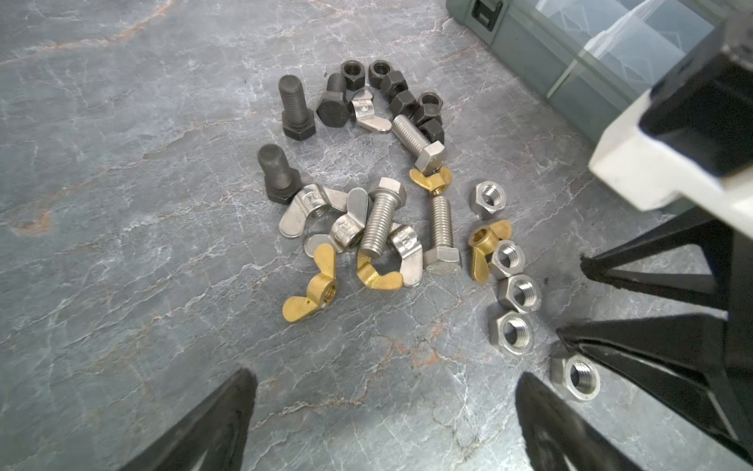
Prompt: Suppose a robot drags the silver nut seen at (573,373) a little to the left. Relative to the image, is that away from the centre or toward the centre?
Response: Toward the centre.

Prompt: Viewing this photo on a small screen that starts at the top and scrolls down, which of the brass wing nut seen at (484,239) or the silver nut seen at (573,373) comes into view last?
Response: The silver nut.

